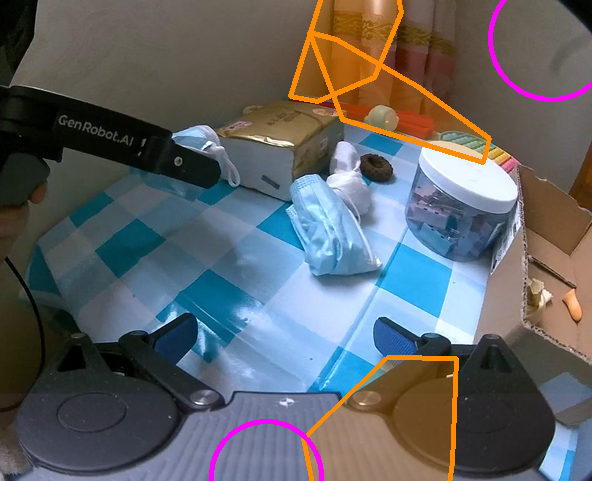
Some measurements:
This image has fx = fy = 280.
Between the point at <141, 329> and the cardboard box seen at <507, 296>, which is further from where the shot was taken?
The point at <141, 329>.
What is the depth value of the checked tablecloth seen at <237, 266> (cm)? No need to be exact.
20 cm.
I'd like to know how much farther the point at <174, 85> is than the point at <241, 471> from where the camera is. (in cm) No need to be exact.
26 cm.
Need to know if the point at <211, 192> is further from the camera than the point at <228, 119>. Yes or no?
No.
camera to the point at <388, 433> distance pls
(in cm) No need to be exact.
5 cm.
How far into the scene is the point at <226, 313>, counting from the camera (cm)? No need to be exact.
17 cm.
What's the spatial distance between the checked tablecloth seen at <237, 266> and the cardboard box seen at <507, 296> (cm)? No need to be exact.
19 cm.
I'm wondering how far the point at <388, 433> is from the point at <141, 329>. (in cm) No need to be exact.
17 cm.
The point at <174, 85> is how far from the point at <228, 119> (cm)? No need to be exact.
13 cm.
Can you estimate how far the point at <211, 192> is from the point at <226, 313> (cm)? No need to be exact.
14 cm.
